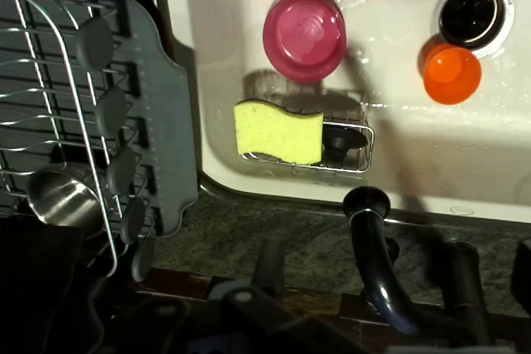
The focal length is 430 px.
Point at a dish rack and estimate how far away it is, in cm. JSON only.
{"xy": [30, 56], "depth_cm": 44.5}
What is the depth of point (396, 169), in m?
0.625
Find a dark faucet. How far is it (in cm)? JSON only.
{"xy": [366, 204], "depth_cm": 29.2}
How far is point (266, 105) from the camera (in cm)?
54.0
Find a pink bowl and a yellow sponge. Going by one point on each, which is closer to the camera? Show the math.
Pink bowl: pixel (304, 36), depth ~ 62.2 cm
Yellow sponge: pixel (278, 132), depth ~ 55.7 cm
Depths: 55.7 < 62.2
Answer: yellow sponge
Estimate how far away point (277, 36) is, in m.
0.620
